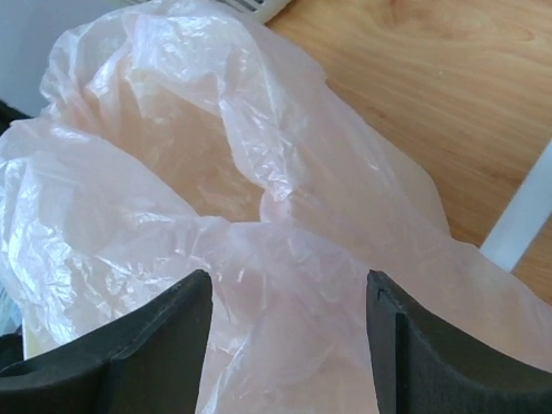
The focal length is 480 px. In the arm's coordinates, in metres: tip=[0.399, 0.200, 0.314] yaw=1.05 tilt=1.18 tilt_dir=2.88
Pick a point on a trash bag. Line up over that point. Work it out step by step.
Trash bag: at (100, 175)
Spot straight below the gripper: (340, 289)
Gap right in the image ≈ -0.096 m
Gap up in the image ≈ 0.051 m
Image right, in the arm's axes = (cos(yaw), sin(yaw)) = (cos(1.05), sin(1.05)) = (0.498, 0.867)
Image up, in the arm's axes = (-sin(yaw), cos(yaw)) = (-0.867, 0.498)
Move = gap right · image right + gap up · image up = -0.096 · (0.498, 0.867) + 0.051 · (-0.867, 0.498) = (-0.092, -0.058) m
New position = tip + move = (0.399, 0.200) + (-0.092, -0.058) = (0.307, 0.142) m
Distance to move = √((-0.092)² + (-0.058)²) = 0.109 m
Lined up to begin with (within 0.02 m)? 0.109 ≥ 0.02, so no
